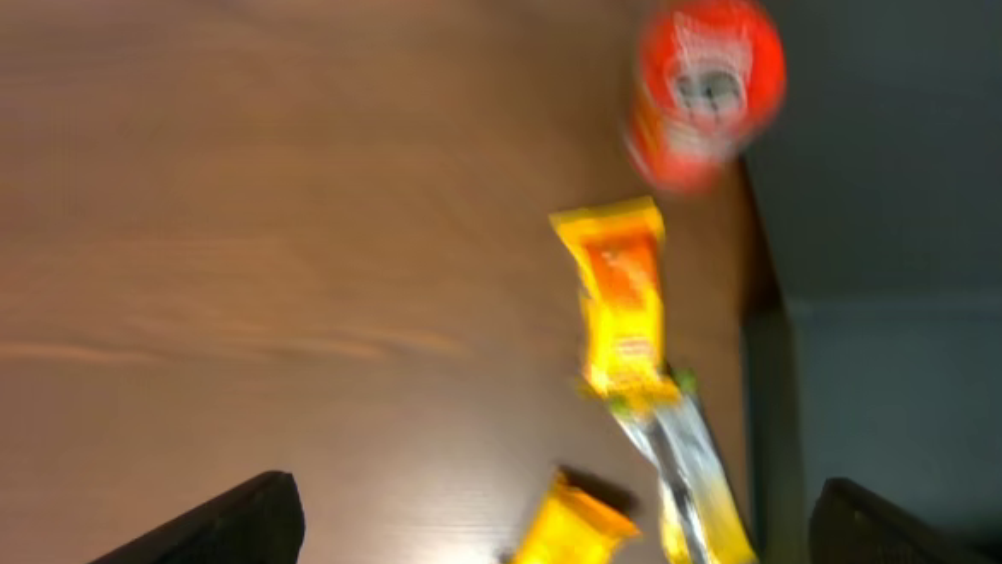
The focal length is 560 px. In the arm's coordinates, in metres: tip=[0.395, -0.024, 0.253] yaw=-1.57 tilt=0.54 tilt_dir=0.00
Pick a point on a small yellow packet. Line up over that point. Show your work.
Small yellow packet: at (578, 530)
Going straight down, the gripper lands at: (549, 391)
Error right in the image ≈ 0.019 m
Error up in the image ≈ -0.080 m
Image right, in the arm's axes = (cos(yaw), sin(yaw)) = (cos(-1.57), sin(-1.57)) = (0.001, -1.000)
Image up, in the arm's axes = (-sin(yaw), cos(yaw)) = (1.000, 0.001)
Move = error right × image right + error up × image up = 0.019 × (0.001, -1.000) + (-0.080) × (1.000, 0.001) = (-0.080, -0.019) m
Target = tip + move = (0.395, -0.024) + (-0.080, -0.019) = (0.315, -0.043) m
Distance to move = √((-0.080)² + (-0.019)²) = 0.082 m
Lined up before moving (within 0.02 m)? 0.082 ≥ 0.02, so no
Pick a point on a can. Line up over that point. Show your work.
Can: at (712, 67)
Going straight down, the gripper lands at: (549, 391)
Error right in the image ≈ 0.078 m
Error up in the image ≈ 0.166 m
Image right, in the arm's axes = (cos(yaw), sin(yaw)) = (cos(-1.57), sin(-1.57)) = (0.001, -1.000)
Image up, in the arm's axes = (-sin(yaw), cos(yaw)) = (1.000, 0.001)
Move = error right × image right + error up × image up = 0.078 × (0.001, -1.000) + 0.166 × (1.000, 0.001) = (0.166, -0.078) m
Target = tip + move = (0.395, -0.024) + (0.166, -0.078) = (0.561, -0.102) m
Distance to move = √(0.166² + (-0.078)²) = 0.183 m
Lined up before moving (within 0.02 m)? 0.183 ≥ 0.02, so no
